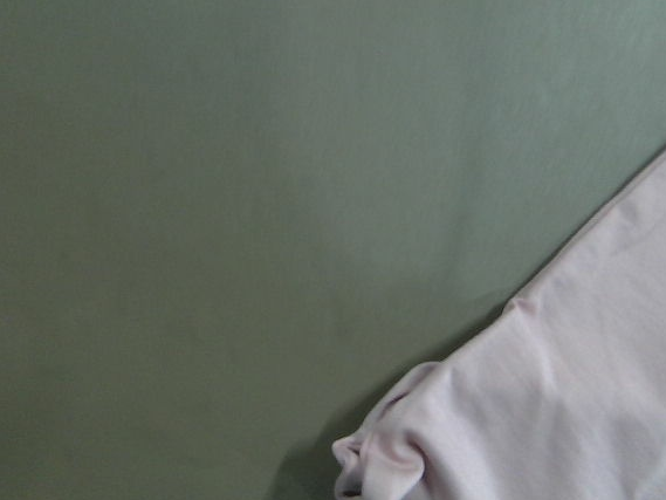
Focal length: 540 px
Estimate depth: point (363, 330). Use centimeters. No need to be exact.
Approximately 17cm
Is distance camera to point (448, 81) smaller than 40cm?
Yes
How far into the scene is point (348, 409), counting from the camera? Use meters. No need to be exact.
Approximately 0.17m
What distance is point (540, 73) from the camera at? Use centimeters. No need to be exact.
Approximately 17cm
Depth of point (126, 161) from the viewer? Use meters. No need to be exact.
Approximately 0.16m
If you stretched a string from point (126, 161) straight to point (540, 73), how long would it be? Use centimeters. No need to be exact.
Approximately 13cm
